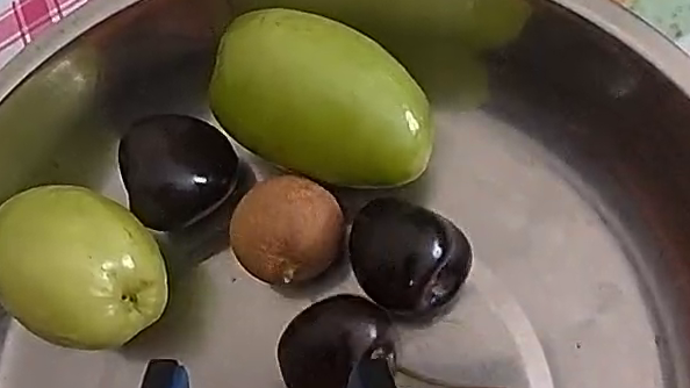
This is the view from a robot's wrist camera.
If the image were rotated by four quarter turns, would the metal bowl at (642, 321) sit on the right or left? Right
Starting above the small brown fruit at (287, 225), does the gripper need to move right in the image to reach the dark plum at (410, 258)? Yes
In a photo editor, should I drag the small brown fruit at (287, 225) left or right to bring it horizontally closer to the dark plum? Right
